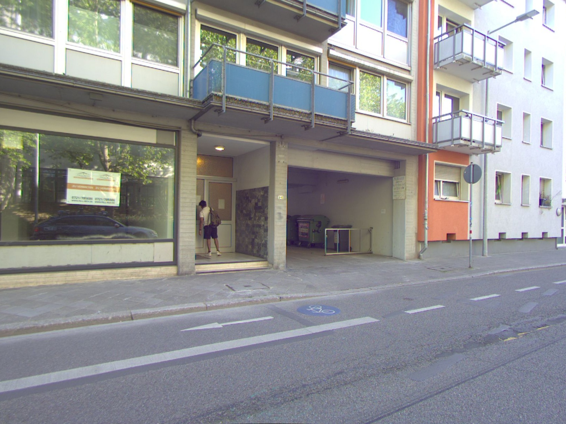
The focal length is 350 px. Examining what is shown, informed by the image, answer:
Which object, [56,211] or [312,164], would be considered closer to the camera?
[312,164]

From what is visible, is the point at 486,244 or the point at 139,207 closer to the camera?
the point at 139,207

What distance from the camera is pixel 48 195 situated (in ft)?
60.0

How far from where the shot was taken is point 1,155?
10.4 meters

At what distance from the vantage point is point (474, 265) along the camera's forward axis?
11116 mm

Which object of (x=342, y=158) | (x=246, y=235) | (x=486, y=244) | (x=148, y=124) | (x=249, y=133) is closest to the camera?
(x=148, y=124)

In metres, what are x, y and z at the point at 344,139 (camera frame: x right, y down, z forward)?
(1.79, -2.04, 10.29)

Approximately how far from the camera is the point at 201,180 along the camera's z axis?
10.9 meters

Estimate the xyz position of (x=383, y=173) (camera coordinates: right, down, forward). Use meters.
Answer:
(3.62, -1.33, 12.68)

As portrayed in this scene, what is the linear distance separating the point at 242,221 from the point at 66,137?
5.22 m

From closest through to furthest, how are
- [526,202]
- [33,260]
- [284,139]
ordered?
[33,260]
[284,139]
[526,202]

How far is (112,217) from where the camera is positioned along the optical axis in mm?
19930

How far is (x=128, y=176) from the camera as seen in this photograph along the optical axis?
15068 millimetres

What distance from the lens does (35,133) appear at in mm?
6967

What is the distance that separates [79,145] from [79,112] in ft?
4.32

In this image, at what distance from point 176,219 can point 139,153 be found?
2.40 metres

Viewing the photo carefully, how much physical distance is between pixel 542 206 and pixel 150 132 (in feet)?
60.0

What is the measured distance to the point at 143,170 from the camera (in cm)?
1158

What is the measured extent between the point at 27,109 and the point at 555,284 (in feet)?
39.5

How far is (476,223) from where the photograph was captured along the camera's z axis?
14289mm

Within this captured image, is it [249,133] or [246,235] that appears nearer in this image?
[249,133]

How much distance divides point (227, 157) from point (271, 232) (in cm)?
359

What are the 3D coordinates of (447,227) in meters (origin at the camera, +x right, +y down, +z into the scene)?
(6.15, 0.57, 13.23)
